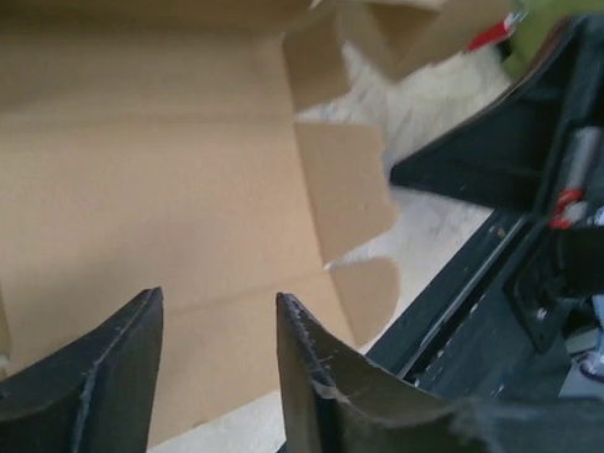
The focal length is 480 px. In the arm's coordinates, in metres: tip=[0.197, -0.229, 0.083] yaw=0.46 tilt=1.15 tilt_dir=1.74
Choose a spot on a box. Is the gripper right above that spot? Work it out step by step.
Box: at (122, 77)
Spot straight below the gripper: (129, 311)
Offset right in the picture ≈ -0.011 m
Offset up in the picture ≈ 0.106 m
Picture right, in the arm's axes = (cos(yaw), sin(yaw)) = (cos(0.46), sin(0.46)) = (0.896, 0.444)
Picture up, in the arm's axes = (-sin(yaw), cos(yaw)) = (-0.444, 0.896)
Move = offset right * picture right + offset up * picture up = -0.011 * (0.896, 0.444) + 0.106 * (-0.444, 0.896) = (-0.057, 0.090) m
Goal = tip + move = (0.197, -0.229) + (-0.057, 0.090) = (0.140, -0.139) m
Distance to move = sqrt((-0.057)^2 + 0.090^2) = 0.107 m
Lined up (within 0.02 m)? 0.107 >= 0.02, so no
